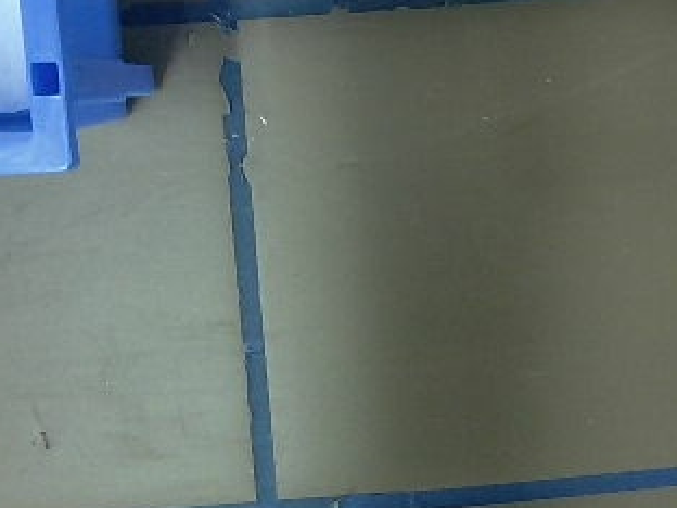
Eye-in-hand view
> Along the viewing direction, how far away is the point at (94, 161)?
The range from the camera to the point at (94, 161) is 47.0 centimetres.
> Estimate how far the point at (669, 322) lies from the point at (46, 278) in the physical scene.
Going straight from the point at (46, 278) to the point at (669, 322) covers 29.6 centimetres.
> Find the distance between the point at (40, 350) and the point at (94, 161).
The segment joining the point at (40, 350) and the point at (94, 161) has a length of 9.4 centimetres.
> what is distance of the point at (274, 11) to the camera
The distance between the lens and the point at (274, 11) is 45.6 centimetres.
